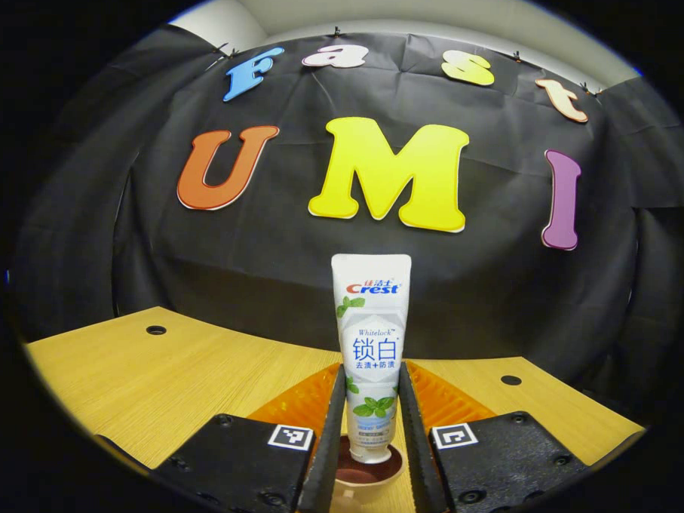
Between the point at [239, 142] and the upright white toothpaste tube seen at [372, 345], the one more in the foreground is the upright white toothpaste tube seen at [372, 345].
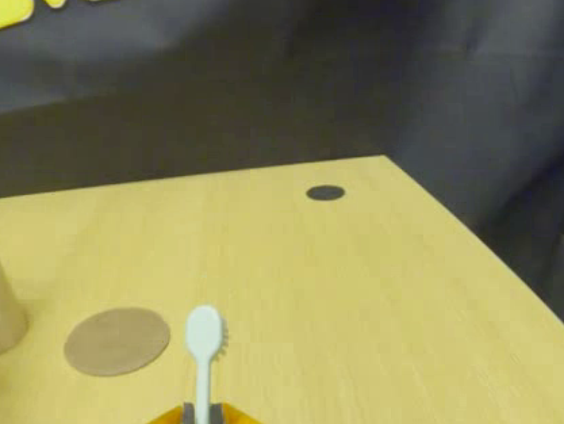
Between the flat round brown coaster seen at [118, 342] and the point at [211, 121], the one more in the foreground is the flat round brown coaster seen at [118, 342].
